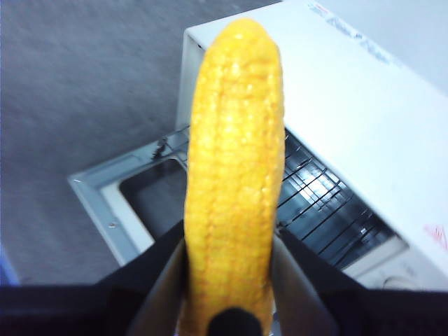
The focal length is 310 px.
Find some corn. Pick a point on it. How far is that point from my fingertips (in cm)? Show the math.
Where the fingertips would meet: at (229, 227), depth ≈ 13.4 cm
Corn: at (235, 175), depth ≈ 10.0 cm
Ahead = object depth - fingertip depth = 10.0 - 13.4 = -3.4 cm
Right of the fingertips ≈ 0.2 cm
Down from the fingertips ≈ -2.3 cm
Straight-line distance = √(ahead² + right² + down²) = √((-3.4)² + 0.2² + (-2.3)²) = 4.1 cm
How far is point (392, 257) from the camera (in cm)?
26.1
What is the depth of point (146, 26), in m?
0.68
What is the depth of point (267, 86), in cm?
9.9
